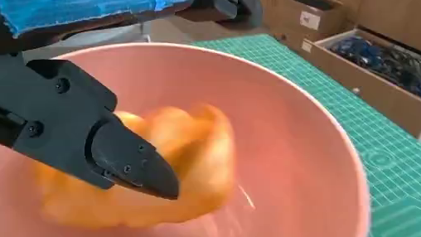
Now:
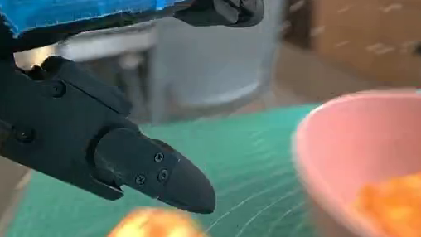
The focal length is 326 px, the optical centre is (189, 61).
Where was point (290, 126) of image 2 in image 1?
hidden
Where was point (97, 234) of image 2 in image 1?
out of view
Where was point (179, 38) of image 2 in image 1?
out of view
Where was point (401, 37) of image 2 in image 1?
out of view
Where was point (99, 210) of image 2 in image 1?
out of view
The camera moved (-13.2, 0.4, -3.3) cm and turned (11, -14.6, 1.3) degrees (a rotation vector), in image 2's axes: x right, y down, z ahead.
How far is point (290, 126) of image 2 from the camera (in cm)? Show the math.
Same point in image 1: hidden, so can't triangulate
Depth ≈ 42.2 cm
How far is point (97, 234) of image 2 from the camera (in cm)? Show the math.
Same point in image 1: out of view, so can't triangulate
Depth ≈ 26.7 cm
